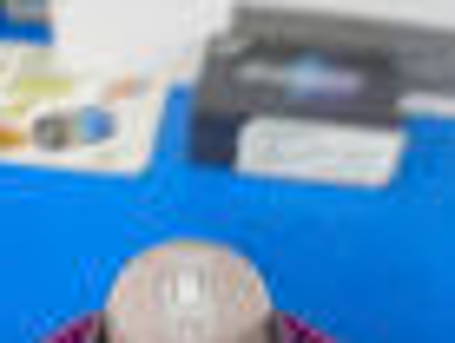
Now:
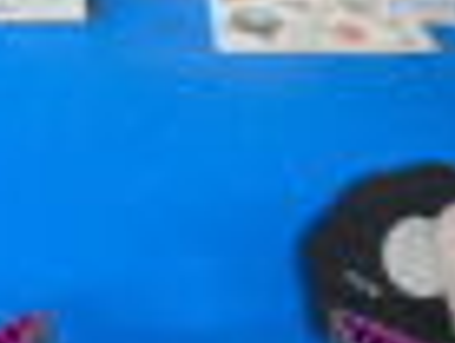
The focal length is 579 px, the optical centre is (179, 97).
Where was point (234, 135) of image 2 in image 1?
out of view
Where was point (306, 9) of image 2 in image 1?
out of view
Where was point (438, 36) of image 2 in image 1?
out of view
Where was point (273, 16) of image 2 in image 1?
out of view
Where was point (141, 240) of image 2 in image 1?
out of view
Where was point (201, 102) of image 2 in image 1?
out of view
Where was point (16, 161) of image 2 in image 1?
out of view
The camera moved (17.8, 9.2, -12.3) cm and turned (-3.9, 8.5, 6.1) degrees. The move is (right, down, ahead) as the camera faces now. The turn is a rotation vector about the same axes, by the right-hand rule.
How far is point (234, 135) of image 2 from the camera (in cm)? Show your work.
Same point in image 1: out of view, so can't triangulate
Depth by eye ≈ 42.2 cm
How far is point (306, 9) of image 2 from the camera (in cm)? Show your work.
Same point in image 1: out of view, so can't triangulate
Depth by eye ≈ 55.4 cm
